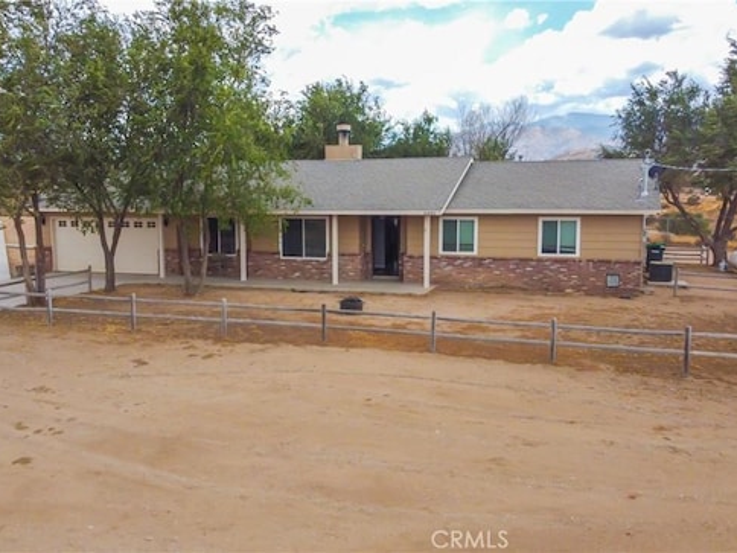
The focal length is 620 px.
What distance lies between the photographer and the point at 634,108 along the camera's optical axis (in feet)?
89.8

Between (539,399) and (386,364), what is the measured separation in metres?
2.69

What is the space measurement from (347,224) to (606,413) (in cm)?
1193

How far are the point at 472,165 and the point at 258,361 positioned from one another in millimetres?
13351

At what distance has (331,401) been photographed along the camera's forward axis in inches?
337

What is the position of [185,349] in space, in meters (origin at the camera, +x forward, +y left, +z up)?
(11.47, 3.41, -1.36)

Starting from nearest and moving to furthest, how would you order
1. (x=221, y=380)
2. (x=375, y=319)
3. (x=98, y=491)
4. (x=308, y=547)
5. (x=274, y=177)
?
1. (x=308, y=547)
2. (x=98, y=491)
3. (x=221, y=380)
4. (x=375, y=319)
5. (x=274, y=177)

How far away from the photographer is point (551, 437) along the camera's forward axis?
23.8 feet

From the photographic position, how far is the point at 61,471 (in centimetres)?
645

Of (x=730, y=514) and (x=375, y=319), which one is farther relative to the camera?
(x=375, y=319)

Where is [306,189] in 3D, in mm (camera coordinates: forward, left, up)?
(19872, 1981, 2782)

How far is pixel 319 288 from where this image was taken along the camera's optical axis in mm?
18018

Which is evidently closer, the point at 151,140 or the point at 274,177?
the point at 151,140

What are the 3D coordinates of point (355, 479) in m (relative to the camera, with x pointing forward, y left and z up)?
(6.22, 0.13, -2.03)

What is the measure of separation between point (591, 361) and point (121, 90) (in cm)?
1149

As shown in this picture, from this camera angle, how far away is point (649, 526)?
17.4 feet

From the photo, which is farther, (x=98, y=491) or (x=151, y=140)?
(x=151, y=140)

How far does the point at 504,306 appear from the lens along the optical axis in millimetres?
15464

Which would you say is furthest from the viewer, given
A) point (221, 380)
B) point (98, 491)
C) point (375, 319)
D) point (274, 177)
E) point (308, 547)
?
point (274, 177)

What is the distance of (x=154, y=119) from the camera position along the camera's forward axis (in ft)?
47.6

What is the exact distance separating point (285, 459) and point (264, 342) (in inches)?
212

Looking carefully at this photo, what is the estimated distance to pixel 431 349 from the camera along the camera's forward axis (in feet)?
36.3

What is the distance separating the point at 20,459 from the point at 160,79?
10.2m
